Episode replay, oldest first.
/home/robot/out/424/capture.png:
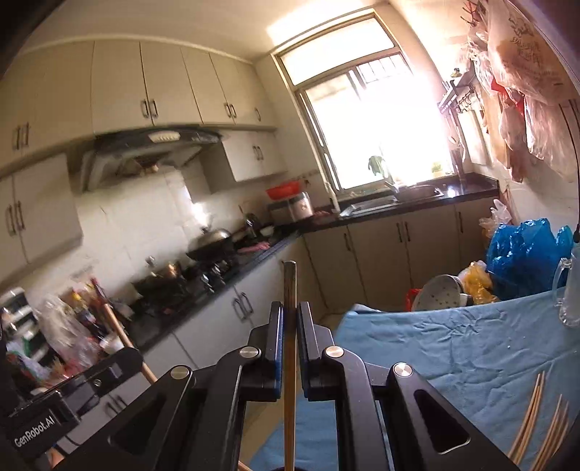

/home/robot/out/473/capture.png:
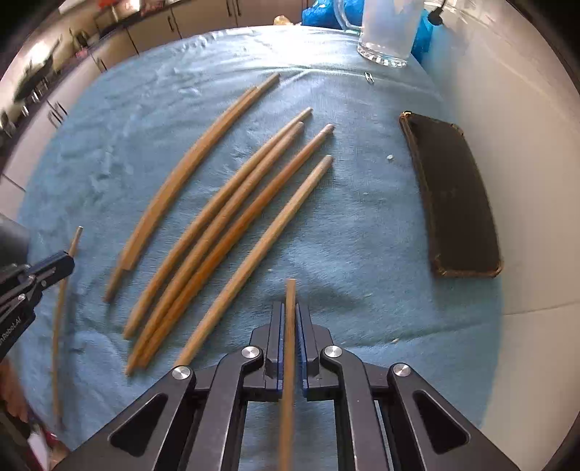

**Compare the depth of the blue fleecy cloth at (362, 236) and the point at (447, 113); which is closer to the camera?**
blue fleecy cloth at (362, 236)

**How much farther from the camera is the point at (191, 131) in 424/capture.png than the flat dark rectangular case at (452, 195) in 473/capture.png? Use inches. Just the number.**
35

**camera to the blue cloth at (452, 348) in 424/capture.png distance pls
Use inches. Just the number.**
13

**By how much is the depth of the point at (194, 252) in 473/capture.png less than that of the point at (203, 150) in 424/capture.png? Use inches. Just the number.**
46

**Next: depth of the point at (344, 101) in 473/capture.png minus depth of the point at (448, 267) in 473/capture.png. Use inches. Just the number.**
2

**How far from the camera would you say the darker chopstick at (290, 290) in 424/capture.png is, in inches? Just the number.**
5

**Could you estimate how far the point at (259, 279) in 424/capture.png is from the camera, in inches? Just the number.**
48

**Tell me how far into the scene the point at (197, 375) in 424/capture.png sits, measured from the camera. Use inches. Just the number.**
3

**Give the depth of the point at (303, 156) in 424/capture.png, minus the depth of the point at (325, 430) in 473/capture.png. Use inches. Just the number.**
73

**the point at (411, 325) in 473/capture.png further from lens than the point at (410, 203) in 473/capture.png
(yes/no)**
No.

